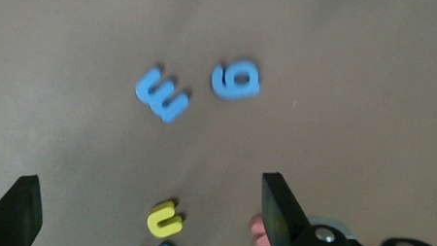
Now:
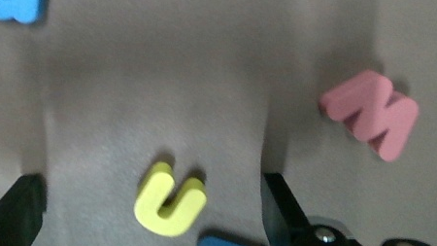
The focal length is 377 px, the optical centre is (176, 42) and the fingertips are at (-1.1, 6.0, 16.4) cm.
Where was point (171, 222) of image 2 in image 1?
[160, 230]
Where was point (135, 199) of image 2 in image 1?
[150, 213]
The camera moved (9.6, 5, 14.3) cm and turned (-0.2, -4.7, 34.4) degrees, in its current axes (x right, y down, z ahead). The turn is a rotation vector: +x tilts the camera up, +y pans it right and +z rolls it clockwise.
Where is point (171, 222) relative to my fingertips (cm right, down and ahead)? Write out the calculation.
Same point in image 1: (160, 230)
Lens distortion: small
With the camera's turn undone = (160, 230) rotated by (0.2, 4.7, -34.4) degrees = (299, 198)
Disparity in x = 299 - 171 = 128 px
Pixels from centre = 299 - 176 = 123 px
Depth = (focal length * move right - pixels from centre * move ahead) / disparity = (377 * 9.6 - 123 * 14.3) / 128 = (3619.2 - 1758.9) / 128 = 1860.3 / 128 = 14.5 cm
Right of the camera = (x - centre x) * depth / focal length = (171 - 176) * 14.5 / 377 = -0.2 cm
Down from the camera = (y - centre y) * depth / focal length = (222 - 42) * 14.5 / 377 = 6.9 cm
Offset = (right, down, depth) - fingertips = (-0.2, 6.9, 14.5) - (-1.1, 6.0, 16.4) = (0.9, 0.9, -1.9) cm
Between the fingers? yes
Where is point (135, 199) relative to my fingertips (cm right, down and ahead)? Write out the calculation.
Same point in image 1: (150, 213)
Lens distortion: small
With the camera's turn undone = (150, 213) rotated by (0.2, 4.7, -34.4) degrees = (281, 189)
Disparity in x = 281 - 135 = 146 px
Pixels from centre = 281 - 176 = 105 px
Depth = (focal length * move right - pixels from centre * move ahead) / disparity = (377 * 9.6 - 105 * 14.3) / 146 = (3619.2 - 1501.5) / 146 = 2117.7 / 146 = 14.5 cm
Right of the camera = (x - centre x) * depth / focal length = (135 - 176) * 14.5 / 377 = -1.6 cm
Down from the camera = (y - centre y) * depth / focal length = (199 - 42) * 14.5 / 377 = 6.0 cm
Offset = (right, down, depth) - fingertips = (-1.6, 6.0, 14.5) - (-1.1, 6.0, 16.4) = (-0.5, 0.0, -1.9) cm
Between the fingers? yes
